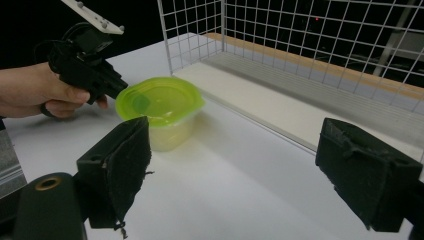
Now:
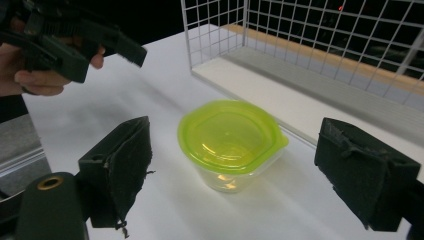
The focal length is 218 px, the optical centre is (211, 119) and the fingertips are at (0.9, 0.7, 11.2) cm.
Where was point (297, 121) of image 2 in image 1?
[277, 119]
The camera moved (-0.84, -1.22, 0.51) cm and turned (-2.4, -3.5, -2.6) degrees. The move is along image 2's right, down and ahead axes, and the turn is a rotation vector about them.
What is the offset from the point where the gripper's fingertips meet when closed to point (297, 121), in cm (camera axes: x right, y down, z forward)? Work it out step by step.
Match in image 1: (277, 119)
Lens distortion: small
Corrected for the turn = (277, 119) rotated by (2.4, 3.5, 2.6) degrees = (292, 113)
Shift in y = 113 - 121 = -8 px, too small to triangulate
Depth ≈ 30.4 cm
Right of the camera = (x - centre x) × depth / focal length = (297 - 211) × 30.4 / 218 = 12.0 cm
Down from the camera = (y - centre y) × depth / focal length = (121 - 119) × 30.4 / 218 = 0.3 cm
Offset = (right, down, depth) - fingertips = (12.0, 0.3, 30.4) - (0.9, 0.7, 11.2) = (11.1, -0.4, 19.2) cm
Is that point where the fingertips would close? no
